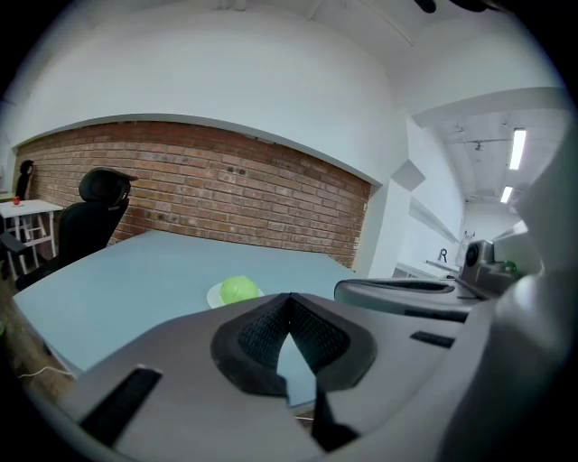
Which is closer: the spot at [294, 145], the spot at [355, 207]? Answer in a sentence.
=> It looks like the spot at [294, 145] is nearer.
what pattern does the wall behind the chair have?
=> reddish-brown brickwork
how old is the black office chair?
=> can't tell from the photo
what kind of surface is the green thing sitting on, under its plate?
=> a pale blue-grey tabletop
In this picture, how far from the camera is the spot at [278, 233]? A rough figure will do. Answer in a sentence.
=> The camera is 88 cm from the spot at [278, 233].
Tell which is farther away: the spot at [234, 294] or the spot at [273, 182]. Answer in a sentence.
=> My answer is the spot at [273, 182].
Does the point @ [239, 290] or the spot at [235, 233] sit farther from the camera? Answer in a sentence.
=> The more distant is the spot at [235, 233].
